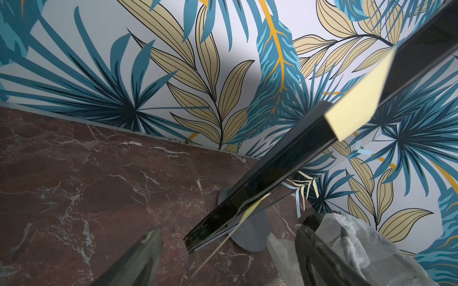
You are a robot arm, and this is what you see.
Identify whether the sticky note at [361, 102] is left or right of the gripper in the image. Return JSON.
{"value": "right"}
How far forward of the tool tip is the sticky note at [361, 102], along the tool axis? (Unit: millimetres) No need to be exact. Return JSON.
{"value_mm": 14}
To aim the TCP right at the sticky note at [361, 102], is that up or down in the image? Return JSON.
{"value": "up"}
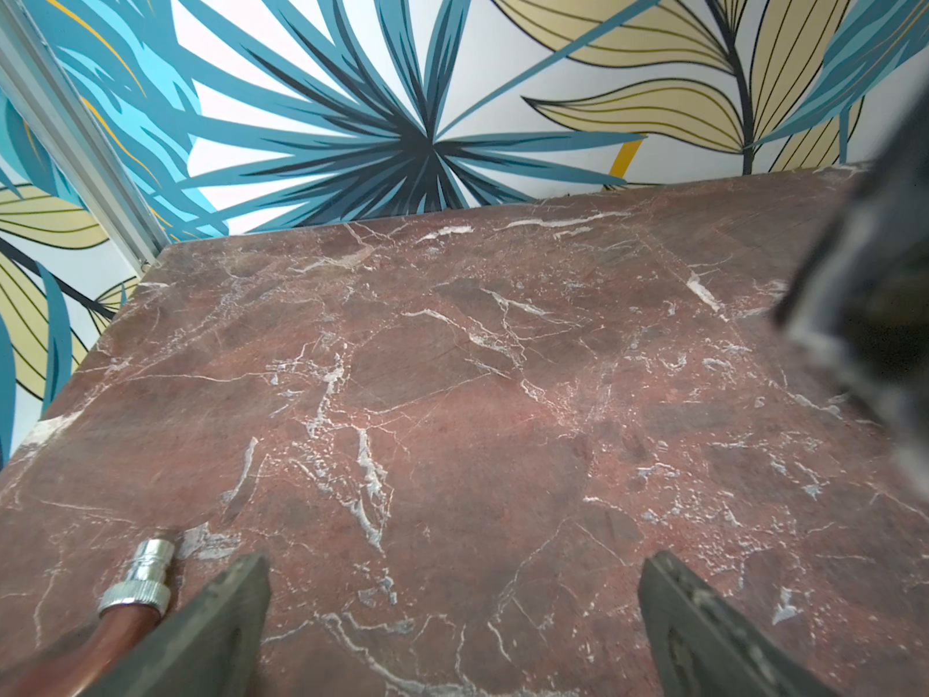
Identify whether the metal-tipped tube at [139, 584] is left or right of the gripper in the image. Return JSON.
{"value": "left"}
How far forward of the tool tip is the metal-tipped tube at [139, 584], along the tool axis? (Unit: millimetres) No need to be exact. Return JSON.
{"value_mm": 44}
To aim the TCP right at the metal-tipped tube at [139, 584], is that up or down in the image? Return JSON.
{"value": "down"}
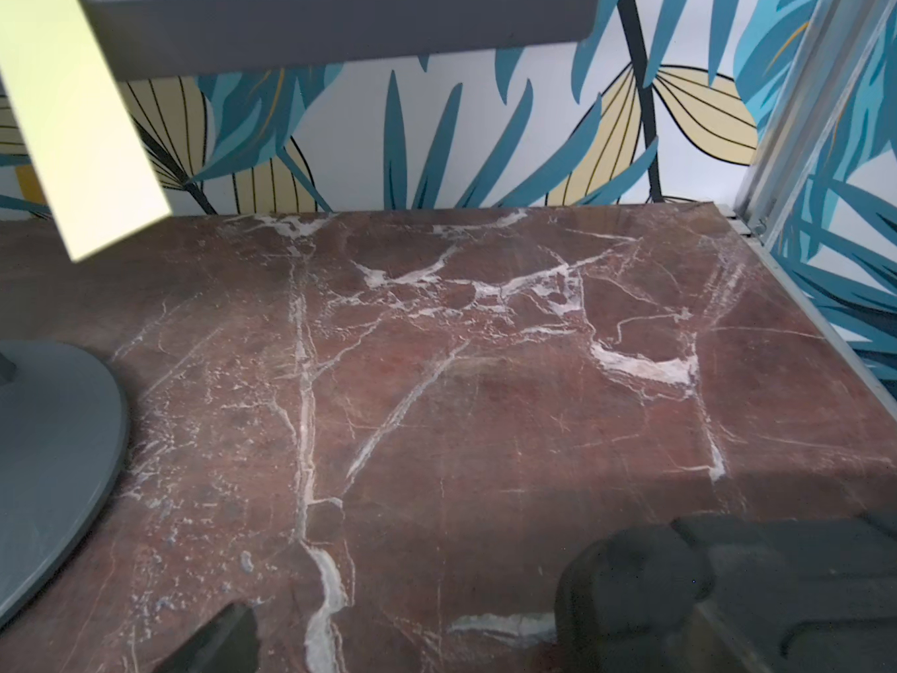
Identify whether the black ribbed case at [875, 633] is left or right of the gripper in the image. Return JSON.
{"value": "right"}
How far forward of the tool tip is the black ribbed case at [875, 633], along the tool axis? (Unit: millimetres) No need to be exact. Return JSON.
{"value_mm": 9}
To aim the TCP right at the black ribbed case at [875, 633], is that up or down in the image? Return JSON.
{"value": "down"}
